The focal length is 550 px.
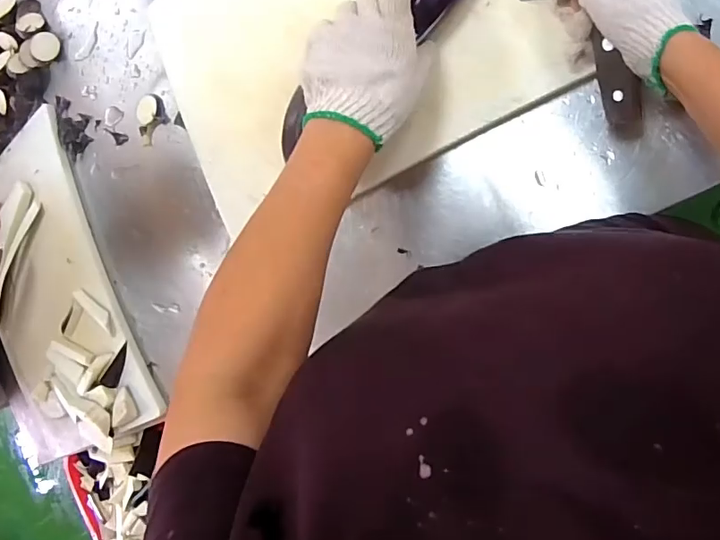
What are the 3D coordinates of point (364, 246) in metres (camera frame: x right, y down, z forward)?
(0.005, -0.022, 0.508)

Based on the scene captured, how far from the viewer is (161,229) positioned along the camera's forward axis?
59.7 centimetres

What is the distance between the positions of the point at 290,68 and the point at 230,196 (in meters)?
0.138

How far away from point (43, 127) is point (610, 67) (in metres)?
0.694

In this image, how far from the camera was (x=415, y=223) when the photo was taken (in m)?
0.491

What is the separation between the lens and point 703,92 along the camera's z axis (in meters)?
0.290

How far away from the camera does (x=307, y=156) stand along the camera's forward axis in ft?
1.176

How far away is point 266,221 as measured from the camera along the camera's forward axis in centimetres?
35.1

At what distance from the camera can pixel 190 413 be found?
281 mm

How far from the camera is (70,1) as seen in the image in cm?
63.0

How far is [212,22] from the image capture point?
519mm

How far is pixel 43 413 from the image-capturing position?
71.1 cm

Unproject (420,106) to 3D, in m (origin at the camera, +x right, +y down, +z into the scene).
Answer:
(0.050, -0.140, 0.455)

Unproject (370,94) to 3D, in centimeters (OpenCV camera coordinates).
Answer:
(0.5, -12.3, 37.4)
